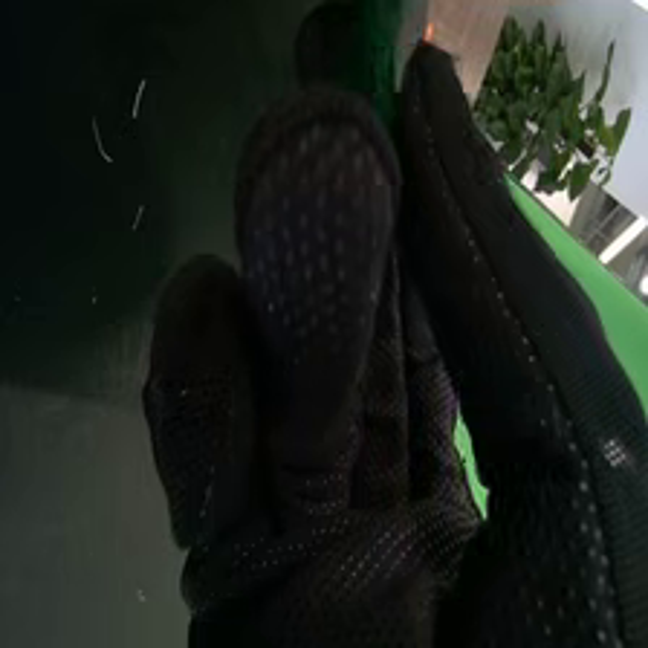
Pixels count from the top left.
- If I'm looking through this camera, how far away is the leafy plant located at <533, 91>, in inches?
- ~97.1 in
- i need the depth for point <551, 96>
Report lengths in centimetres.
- ~242.5 cm
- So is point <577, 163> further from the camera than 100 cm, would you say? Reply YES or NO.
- YES
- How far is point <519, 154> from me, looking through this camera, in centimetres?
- ~253.5 cm
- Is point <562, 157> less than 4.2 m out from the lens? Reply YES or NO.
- YES
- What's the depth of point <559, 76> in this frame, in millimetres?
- ~2396 mm
